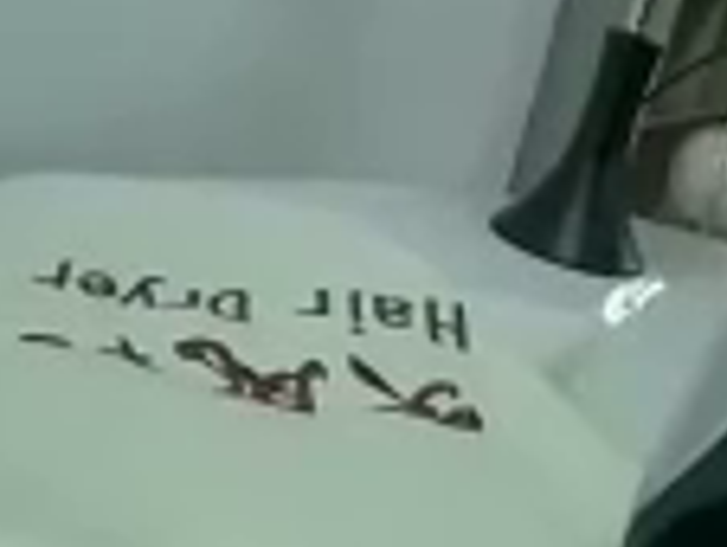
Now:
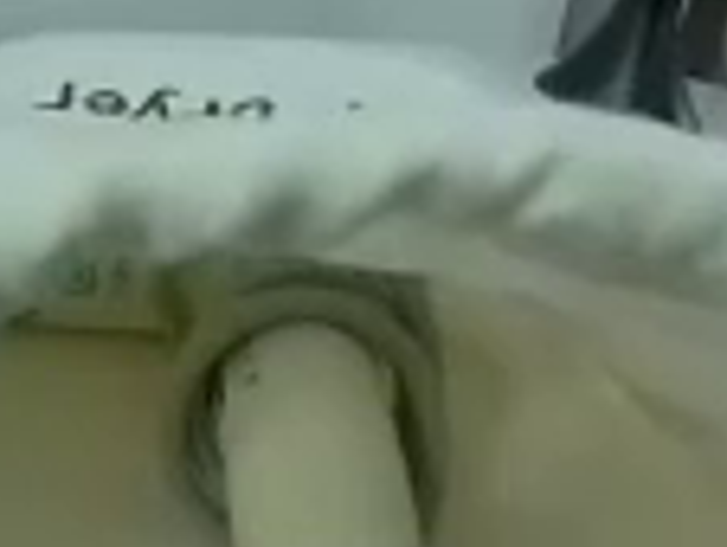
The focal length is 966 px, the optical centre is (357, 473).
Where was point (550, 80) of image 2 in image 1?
[505, 222]
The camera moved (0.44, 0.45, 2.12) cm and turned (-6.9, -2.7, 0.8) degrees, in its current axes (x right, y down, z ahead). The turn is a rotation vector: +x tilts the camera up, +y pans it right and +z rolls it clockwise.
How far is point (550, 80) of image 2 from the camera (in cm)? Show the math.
Same point in image 1: (505, 222)
Lens distortion: too large to triangulate
Estimated depth: about 52.4 cm
